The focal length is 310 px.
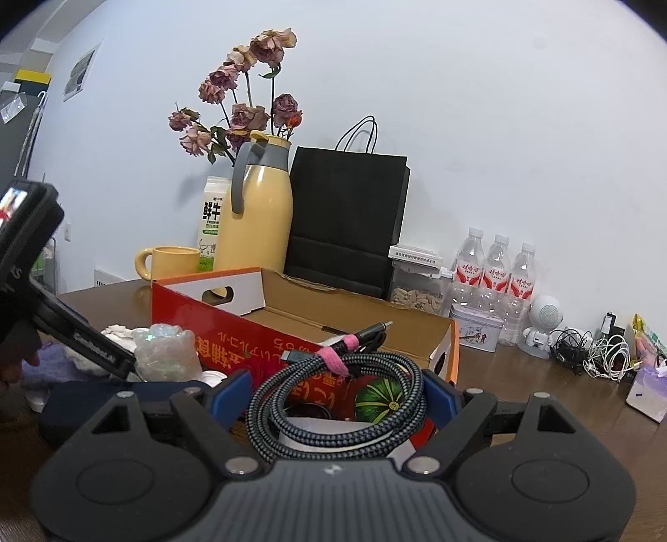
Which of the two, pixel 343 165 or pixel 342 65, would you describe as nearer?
pixel 343 165

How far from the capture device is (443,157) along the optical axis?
2.045 feet

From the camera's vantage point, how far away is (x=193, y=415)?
0.074 m

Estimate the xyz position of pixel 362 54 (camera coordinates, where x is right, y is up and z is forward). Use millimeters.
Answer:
(75, 651, 623)

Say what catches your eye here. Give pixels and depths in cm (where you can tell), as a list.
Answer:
- coiled braided cable (334, 400)
- pink strap (333, 361): 15.0 cm

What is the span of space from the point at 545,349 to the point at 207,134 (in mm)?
890

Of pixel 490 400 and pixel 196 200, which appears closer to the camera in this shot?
pixel 490 400

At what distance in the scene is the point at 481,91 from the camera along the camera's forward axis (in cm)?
55.8

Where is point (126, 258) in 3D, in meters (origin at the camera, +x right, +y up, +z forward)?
(-0.803, 0.167, 0.992)

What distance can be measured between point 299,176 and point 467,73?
50.4 cm

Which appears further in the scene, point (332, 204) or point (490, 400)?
point (332, 204)

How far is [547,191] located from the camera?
0.557 meters

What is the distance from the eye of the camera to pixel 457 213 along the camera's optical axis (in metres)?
0.639

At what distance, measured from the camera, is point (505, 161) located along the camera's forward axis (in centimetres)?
57.8

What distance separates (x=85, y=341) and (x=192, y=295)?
206 millimetres

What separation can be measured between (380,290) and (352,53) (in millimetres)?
644

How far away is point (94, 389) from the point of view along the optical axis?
169 millimetres

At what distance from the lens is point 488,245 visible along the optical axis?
62.7 centimetres
